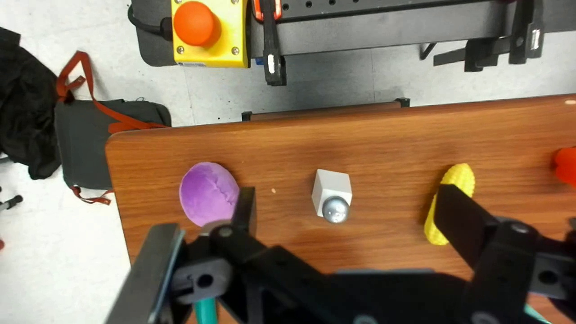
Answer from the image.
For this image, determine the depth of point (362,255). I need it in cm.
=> 38.3
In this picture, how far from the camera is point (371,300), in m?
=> 0.079
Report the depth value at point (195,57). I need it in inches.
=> 13.0
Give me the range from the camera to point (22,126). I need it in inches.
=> 41.2
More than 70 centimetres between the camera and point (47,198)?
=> Yes
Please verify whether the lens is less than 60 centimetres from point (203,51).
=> Yes
